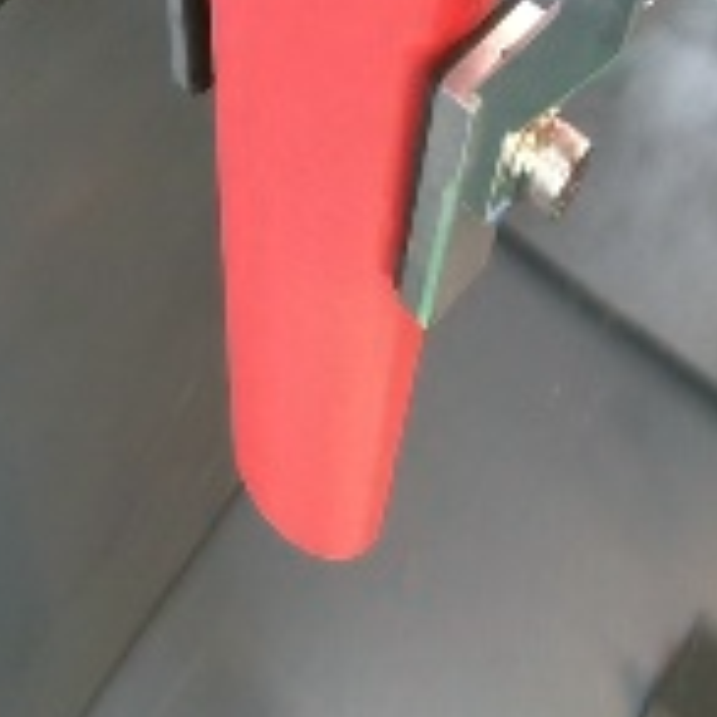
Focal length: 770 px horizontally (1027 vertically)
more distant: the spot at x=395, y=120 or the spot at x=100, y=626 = spot at x=100, y=626
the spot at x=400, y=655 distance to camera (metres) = 0.384
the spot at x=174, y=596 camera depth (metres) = 0.378
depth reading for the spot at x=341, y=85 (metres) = 0.120
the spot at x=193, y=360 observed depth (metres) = 0.375
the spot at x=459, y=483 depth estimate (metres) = 0.426
